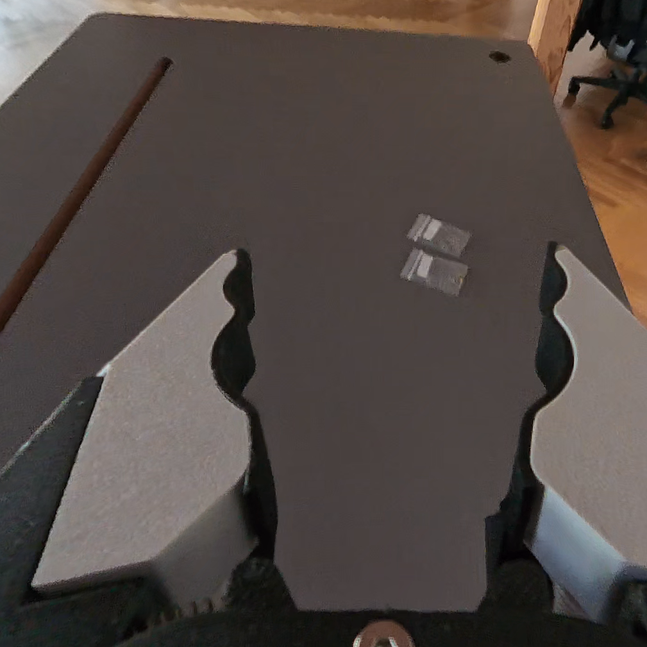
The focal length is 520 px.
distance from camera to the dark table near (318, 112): 71 centimetres.
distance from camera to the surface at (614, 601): 6 centimetres.
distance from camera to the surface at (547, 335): 10 centimetres.
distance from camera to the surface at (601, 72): 317 centimetres.
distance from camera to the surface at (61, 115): 72 centimetres.
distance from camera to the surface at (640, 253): 210 centimetres.
